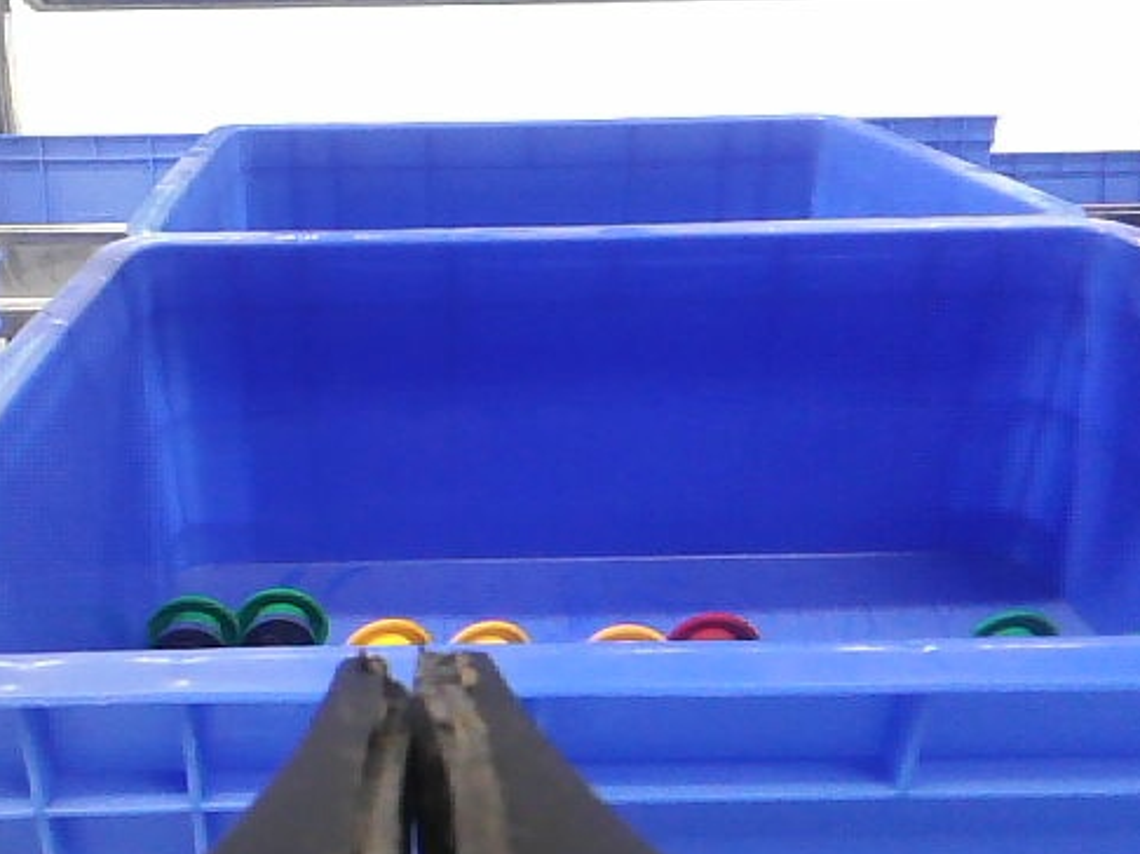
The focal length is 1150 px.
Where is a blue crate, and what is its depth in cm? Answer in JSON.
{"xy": [747, 170], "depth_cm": 77.2}
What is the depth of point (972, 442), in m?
0.526
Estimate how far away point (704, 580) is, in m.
0.531
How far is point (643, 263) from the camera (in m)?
0.485
